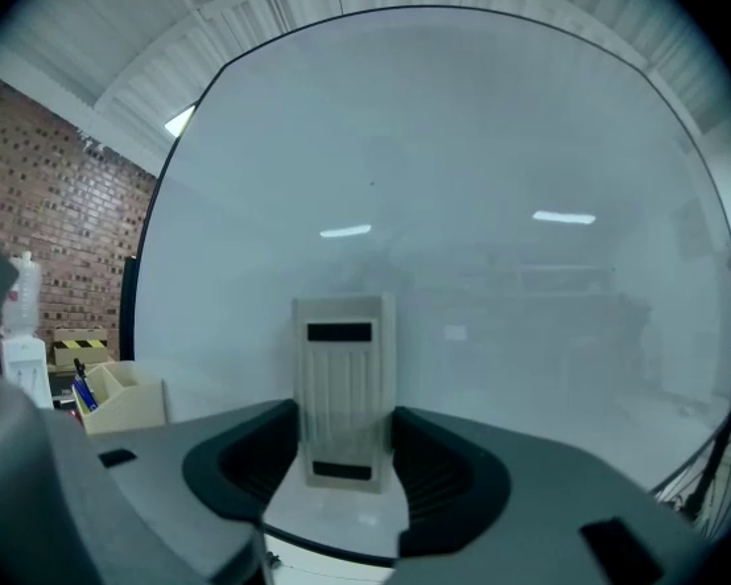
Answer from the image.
Which object, the eraser at (346, 378) or the surface at (434, 454), has more distance to the camera?
the eraser at (346, 378)
What is the depth value of the surface at (273, 404), in centimeters?
8.2 centimetres
I need the actual distance from the surface at (475, 351) to the eraser at (346, 378), not the on-screen one. In centimeters, please.
8.4 centimetres
What's the range from the camera to the surface at (160, 304), in centimeters?
16.6 centimetres
Under 30 centimetres from the camera, the surface at (475, 351)?
yes
